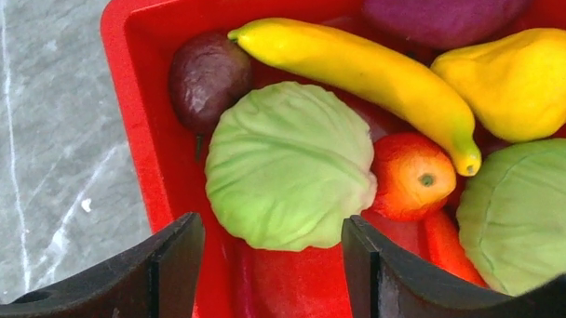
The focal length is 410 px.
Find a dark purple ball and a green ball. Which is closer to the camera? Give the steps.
Dark purple ball: pixel (208, 78), depth: about 23.9 cm
Green ball: pixel (289, 165), depth: about 20.4 cm
Compare the depths: 20.4 < 23.9
Answer: green ball
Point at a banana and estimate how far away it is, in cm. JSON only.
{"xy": [359, 64], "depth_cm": 25.6}
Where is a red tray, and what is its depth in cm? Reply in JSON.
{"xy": [134, 111], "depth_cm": 21.7}
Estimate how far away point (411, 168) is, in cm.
21.5
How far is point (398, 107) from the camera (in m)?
0.26
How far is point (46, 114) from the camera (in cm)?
29.6
